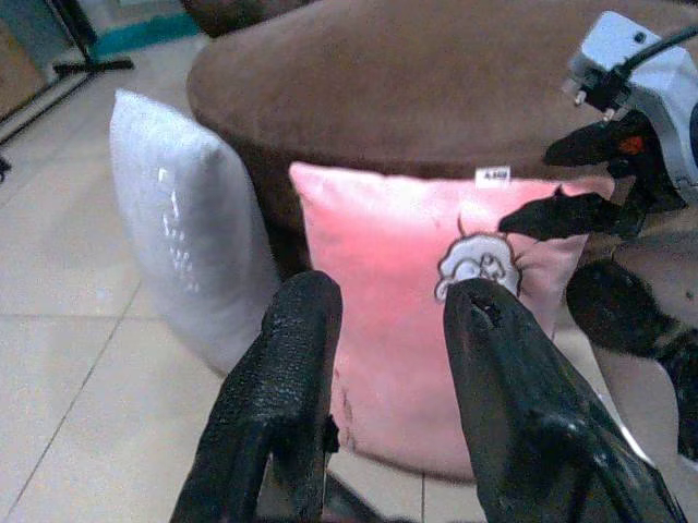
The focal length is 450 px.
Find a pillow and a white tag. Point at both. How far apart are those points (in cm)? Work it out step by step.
Pillow: pixel (396, 239), depth ~ 40.6 cm
White tag: pixel (488, 177), depth ~ 39.4 cm
Difference across the image ~ 9.7 cm
Depth difference = 40.6 - 39.4 = 1.2 cm
Total distance = sqrt(difference across the image**2 + depth difference**2) = sqrt(9.7**2 + 1.2**2) = 9.8 cm
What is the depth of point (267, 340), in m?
0.07
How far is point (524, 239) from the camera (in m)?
0.36
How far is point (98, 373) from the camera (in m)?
0.80
